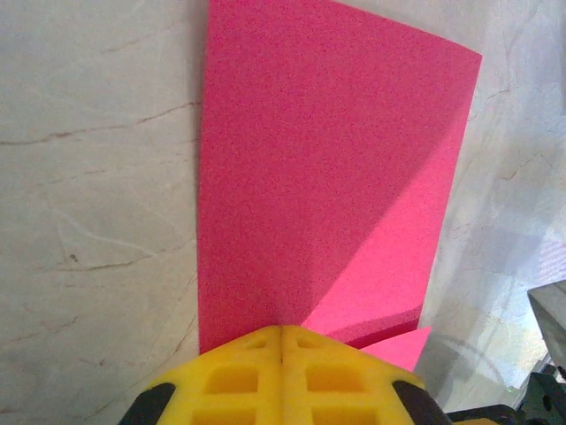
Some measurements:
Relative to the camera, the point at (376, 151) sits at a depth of 105mm.
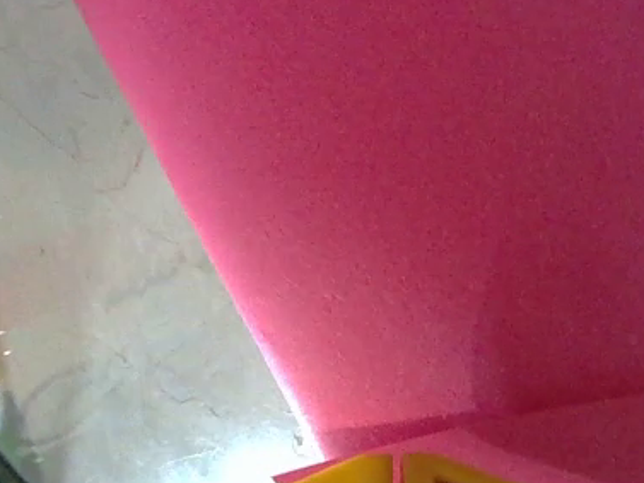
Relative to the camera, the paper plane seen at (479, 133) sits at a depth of 88mm.
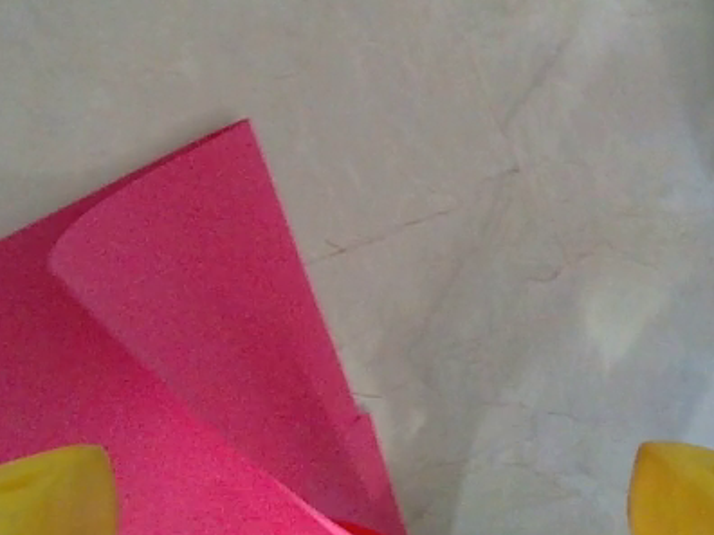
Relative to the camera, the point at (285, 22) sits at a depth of 192mm.
